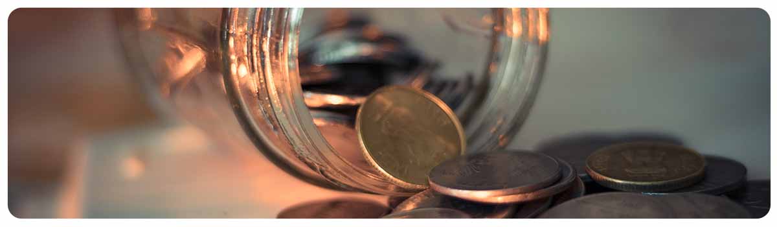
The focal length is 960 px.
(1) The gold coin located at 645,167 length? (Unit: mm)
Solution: 24
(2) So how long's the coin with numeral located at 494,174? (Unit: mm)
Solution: 24
